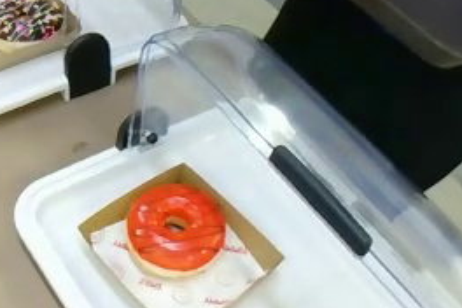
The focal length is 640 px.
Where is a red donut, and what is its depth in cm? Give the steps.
Pixel: (174, 223)
Endpoints: (128, 231), (224, 231)
Size in pixels = 224 - 128 = 96 px
Real size ~ 8.6 cm
Depth = focal length * real size / size in pixels = 640 * 8.6 / 96 = 57.3 cm
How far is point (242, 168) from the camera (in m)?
0.66
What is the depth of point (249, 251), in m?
0.58
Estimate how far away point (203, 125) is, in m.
0.67
